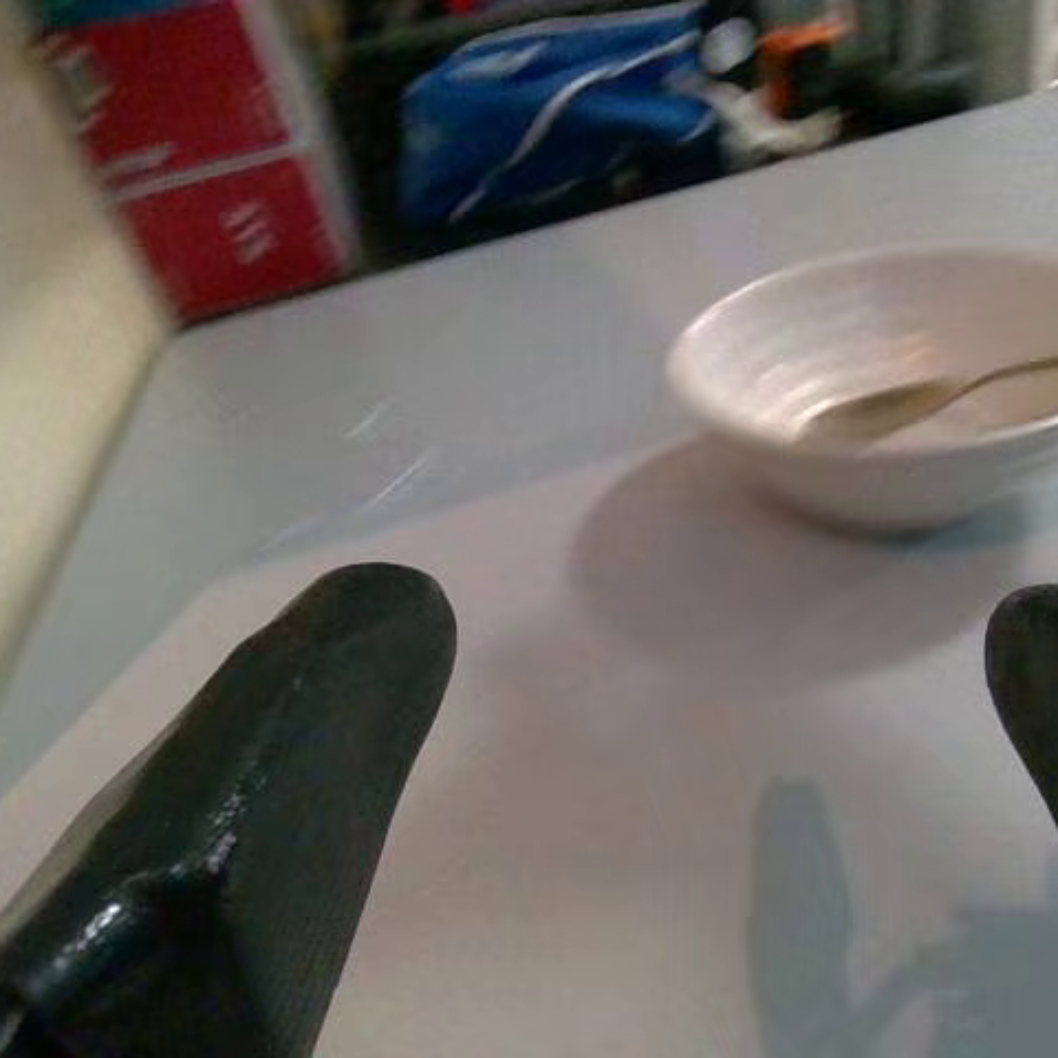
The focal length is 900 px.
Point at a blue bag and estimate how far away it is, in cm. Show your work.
Location: (545, 104)
Edges: (406, 140), (697, 80)
Size in pixels = sqrt((697 - 406)**2 + (140 - 80)**2) = 297 px
Actual size ~ 26.9 cm
Distance = focal length * actual size / size in pixels = 900 * 26.9 / 297 = 81.5 cm
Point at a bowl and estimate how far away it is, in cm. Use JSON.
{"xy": [825, 331], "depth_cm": 36.8}
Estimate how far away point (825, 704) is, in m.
0.26
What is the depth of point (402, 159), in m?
0.82
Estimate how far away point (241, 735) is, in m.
0.07
